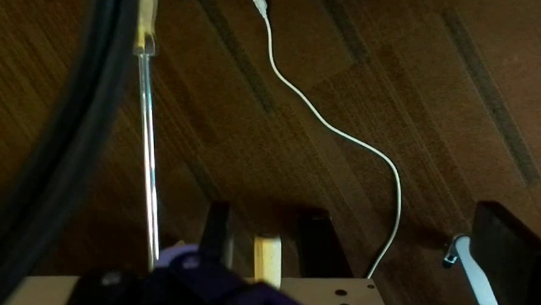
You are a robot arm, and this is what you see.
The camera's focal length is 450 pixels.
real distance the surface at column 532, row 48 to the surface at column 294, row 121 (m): 0.76
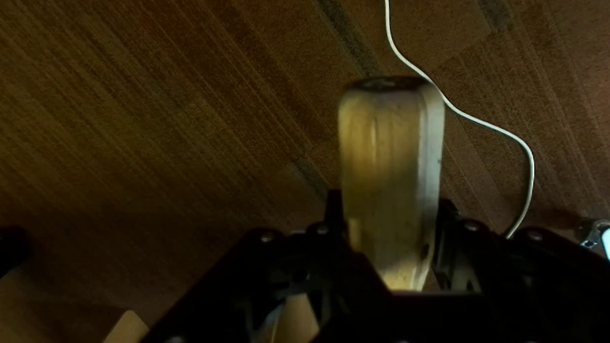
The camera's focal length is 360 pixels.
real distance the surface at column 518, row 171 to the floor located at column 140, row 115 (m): 1.10
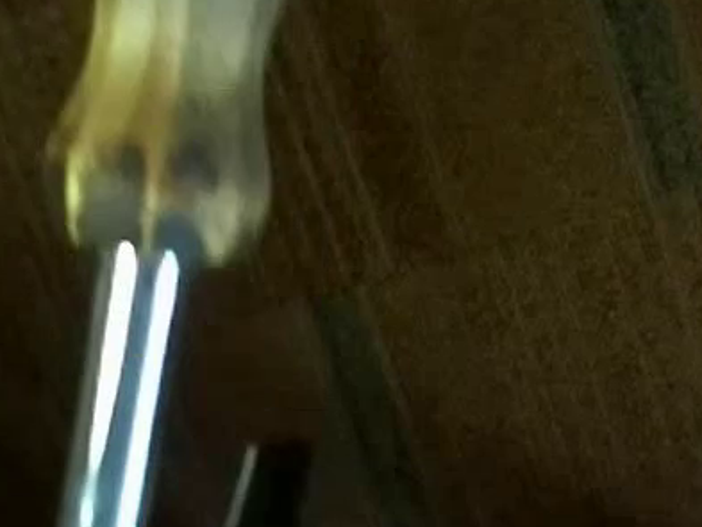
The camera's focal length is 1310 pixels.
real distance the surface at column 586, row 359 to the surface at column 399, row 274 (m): 0.17
